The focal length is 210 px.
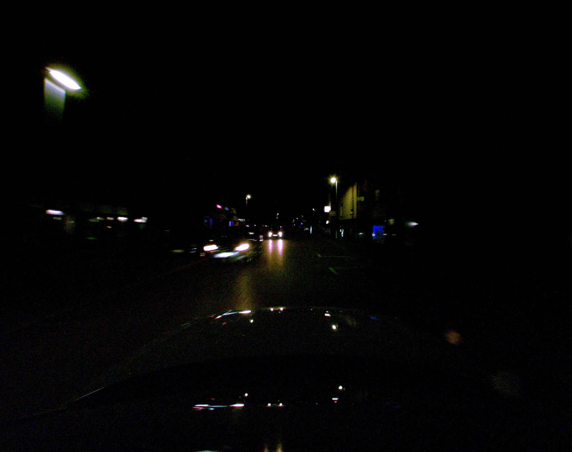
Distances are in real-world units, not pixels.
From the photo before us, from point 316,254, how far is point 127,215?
14716 millimetres

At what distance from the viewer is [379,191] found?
15.7 m

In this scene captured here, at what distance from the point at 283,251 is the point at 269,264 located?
193 inches

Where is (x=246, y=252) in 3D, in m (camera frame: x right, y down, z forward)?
(-1.88, 1.16, 9.21)

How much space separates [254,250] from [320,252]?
14.1 ft

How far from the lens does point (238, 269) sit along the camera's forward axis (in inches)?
310

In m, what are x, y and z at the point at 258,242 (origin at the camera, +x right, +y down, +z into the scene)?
(-1.61, 0.88, 10.83)

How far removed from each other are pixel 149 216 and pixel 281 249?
40.2ft

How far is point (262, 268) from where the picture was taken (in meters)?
8.08

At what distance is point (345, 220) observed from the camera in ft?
78.6

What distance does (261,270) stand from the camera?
765 centimetres

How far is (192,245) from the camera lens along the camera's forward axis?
10.2 metres

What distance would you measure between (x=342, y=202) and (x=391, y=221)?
1222cm

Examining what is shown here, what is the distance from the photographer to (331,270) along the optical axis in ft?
24.7

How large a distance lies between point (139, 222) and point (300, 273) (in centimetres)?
2061

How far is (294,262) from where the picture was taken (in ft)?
30.3

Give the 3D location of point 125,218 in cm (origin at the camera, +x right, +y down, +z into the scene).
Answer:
(-1253, -44, 1627)

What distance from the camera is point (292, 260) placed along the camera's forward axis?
32.4ft
